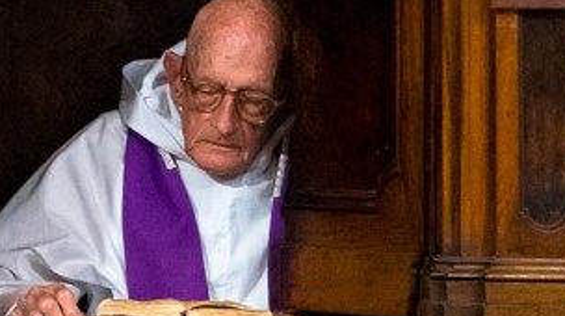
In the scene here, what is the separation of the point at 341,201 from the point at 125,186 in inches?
46.5

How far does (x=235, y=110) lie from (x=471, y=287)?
5.78 feet

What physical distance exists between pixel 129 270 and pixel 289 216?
0.63 meters

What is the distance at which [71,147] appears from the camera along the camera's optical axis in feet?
38.0

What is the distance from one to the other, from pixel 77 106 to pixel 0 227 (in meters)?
1.31

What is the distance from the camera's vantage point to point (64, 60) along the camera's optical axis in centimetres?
1238

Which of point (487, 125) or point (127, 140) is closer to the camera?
point (487, 125)

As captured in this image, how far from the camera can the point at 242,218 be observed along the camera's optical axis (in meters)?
11.4

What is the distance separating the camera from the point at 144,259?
11.3 m

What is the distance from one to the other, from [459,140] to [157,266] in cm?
181

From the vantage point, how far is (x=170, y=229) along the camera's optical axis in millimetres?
11355

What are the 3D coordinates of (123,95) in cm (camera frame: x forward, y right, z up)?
(1170, -36, 14)

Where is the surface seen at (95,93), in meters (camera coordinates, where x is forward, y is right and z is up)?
(12.44, -0.45, 0.15)

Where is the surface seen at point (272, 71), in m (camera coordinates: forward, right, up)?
(11.15, -0.02, 0.19)

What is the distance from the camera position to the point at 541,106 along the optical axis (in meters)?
9.54

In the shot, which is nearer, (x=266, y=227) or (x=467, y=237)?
(x=467, y=237)

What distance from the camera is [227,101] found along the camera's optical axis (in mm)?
11164

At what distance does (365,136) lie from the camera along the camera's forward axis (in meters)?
10.3

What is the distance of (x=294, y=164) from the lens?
10.8 meters

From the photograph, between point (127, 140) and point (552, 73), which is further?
point (127, 140)

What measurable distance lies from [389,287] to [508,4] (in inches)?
30.6
